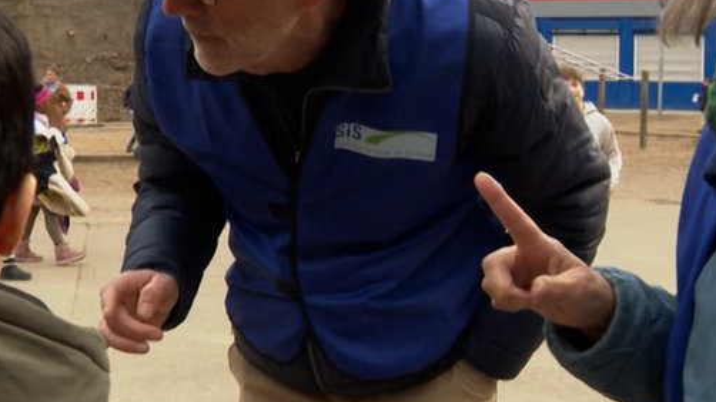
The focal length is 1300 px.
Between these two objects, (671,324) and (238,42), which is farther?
(238,42)

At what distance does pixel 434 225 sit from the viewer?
277 cm

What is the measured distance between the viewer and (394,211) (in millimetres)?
2706

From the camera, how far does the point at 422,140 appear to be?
264cm

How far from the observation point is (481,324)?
2.81m

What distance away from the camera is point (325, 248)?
2.75 m

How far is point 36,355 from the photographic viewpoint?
4.33 feet

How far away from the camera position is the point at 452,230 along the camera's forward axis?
9.13ft

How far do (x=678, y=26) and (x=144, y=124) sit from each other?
1.42 m

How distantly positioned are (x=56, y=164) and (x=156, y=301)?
293 inches

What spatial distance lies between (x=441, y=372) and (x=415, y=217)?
0.35 metres

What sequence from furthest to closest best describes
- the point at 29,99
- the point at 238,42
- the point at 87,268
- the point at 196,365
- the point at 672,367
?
the point at 87,268
the point at 196,365
the point at 238,42
the point at 672,367
the point at 29,99

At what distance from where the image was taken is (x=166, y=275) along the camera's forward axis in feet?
9.27

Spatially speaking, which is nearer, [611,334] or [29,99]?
[29,99]

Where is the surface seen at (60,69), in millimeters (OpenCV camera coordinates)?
(-8209, -3670, 36670)

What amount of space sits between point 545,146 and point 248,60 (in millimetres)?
657

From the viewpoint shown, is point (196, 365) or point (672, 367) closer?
point (672, 367)

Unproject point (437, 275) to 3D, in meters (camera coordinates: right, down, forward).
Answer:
(0.17, 0.16, 2.78)

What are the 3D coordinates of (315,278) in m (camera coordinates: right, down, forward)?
(-0.09, 0.16, 2.76)

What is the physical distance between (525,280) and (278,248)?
0.92 meters

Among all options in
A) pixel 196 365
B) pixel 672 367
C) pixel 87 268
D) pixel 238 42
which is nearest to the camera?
pixel 672 367

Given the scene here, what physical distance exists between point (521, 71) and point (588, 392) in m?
3.78

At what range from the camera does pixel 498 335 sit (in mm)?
2788
